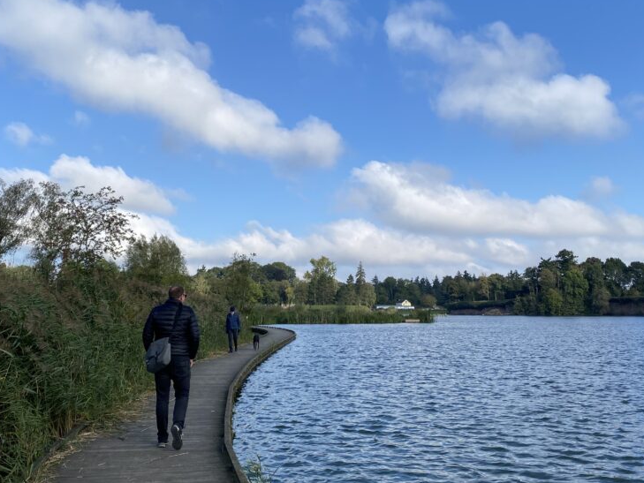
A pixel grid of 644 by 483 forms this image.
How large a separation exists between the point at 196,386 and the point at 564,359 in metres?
21.4

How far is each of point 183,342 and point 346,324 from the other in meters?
67.0

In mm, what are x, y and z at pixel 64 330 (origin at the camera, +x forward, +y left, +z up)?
(8316, 3629, -1252)

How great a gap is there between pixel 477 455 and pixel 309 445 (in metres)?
3.13

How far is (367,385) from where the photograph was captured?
65.2 feet

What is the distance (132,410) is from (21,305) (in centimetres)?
420

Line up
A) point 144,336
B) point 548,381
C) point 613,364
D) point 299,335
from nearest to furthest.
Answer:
point 144,336
point 548,381
point 613,364
point 299,335

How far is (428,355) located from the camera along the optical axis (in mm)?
31503

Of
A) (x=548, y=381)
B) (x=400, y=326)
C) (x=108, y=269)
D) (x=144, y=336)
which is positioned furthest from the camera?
(x=400, y=326)

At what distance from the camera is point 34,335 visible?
740cm

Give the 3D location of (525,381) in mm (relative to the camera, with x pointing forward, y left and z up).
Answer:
(21411, -7109, -4871)

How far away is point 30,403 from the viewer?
7243 mm

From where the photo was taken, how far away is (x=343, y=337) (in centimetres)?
4655

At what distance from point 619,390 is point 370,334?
110 feet

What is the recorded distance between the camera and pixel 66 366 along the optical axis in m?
8.10

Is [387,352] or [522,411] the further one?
[387,352]

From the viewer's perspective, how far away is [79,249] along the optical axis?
1800cm

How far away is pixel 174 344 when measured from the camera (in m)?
7.88

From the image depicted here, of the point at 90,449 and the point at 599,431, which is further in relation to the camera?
the point at 599,431

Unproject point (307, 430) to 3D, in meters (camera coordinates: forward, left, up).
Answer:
(13.06, 0.32, -4.06)

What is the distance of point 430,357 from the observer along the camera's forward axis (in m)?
30.5

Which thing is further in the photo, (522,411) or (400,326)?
(400,326)

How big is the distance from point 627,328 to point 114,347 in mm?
66097
